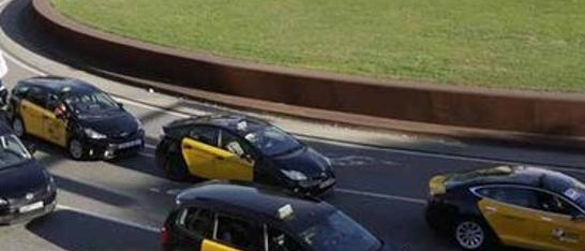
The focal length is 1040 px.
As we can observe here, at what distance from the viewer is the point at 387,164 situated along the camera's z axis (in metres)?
22.0

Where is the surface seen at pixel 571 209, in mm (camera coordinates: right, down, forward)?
(4262, 1278, 16023)

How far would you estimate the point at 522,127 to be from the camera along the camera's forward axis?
23915 millimetres

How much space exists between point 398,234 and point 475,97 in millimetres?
7432

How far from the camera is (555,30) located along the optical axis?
34.9 meters

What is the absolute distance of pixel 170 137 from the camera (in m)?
20.5

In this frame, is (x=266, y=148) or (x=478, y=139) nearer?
(x=266, y=148)

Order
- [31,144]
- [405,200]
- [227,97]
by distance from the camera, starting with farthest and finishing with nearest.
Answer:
1. [227,97]
2. [31,144]
3. [405,200]

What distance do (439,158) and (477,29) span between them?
1354 cm

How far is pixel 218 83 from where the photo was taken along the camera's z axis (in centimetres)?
2807

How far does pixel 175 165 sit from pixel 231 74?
7.65 m

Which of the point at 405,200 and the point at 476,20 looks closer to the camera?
the point at 405,200

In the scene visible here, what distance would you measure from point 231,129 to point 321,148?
3.90 m

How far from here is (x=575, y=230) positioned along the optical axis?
15947 millimetres

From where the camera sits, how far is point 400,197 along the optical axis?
1963cm

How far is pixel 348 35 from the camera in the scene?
34.3 meters

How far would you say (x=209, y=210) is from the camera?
14639mm

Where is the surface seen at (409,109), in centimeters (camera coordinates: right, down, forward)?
(281, -38, 2495)

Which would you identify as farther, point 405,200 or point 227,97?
point 227,97

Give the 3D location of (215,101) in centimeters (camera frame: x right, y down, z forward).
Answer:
(-204, -65, 2758)

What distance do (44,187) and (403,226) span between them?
6198 mm

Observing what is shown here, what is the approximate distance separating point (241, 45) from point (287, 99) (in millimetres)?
5727

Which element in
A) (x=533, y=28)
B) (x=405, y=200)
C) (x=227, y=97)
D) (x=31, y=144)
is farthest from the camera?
(x=533, y=28)
